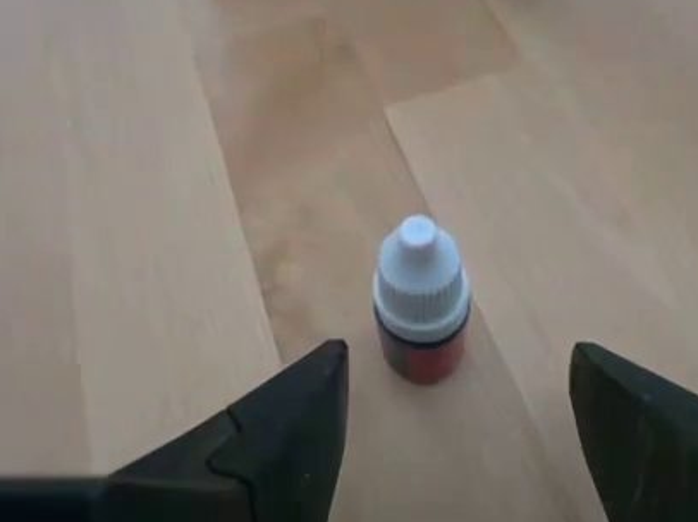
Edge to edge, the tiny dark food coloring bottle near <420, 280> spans 1.8 centimetres.
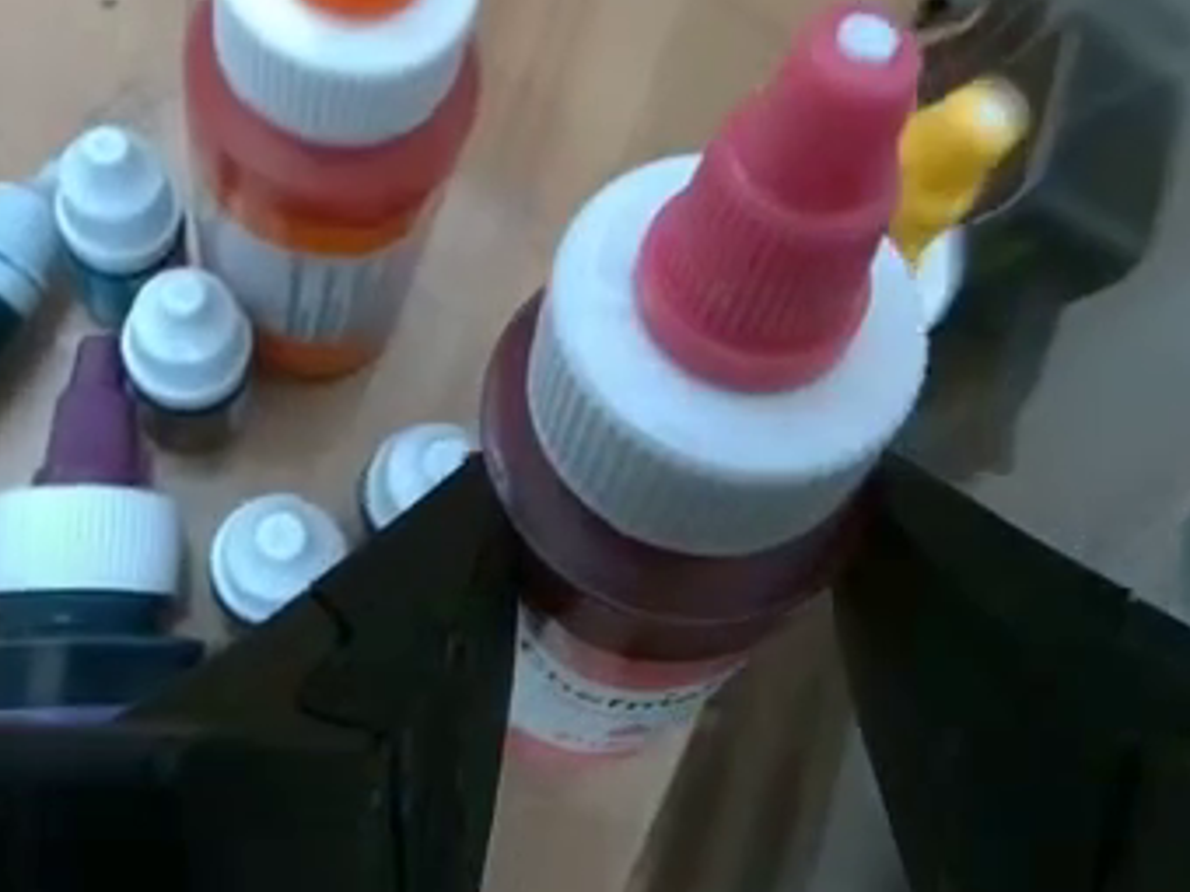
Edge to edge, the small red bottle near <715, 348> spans 2.7 centimetres.
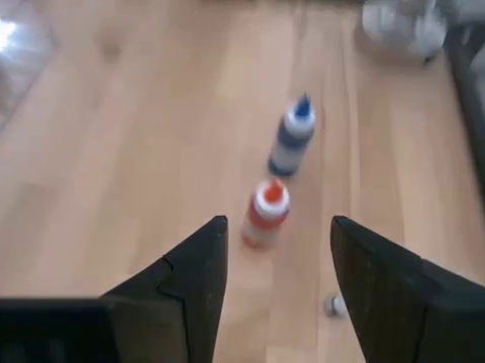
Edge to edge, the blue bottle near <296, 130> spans 3.1 centimetres.
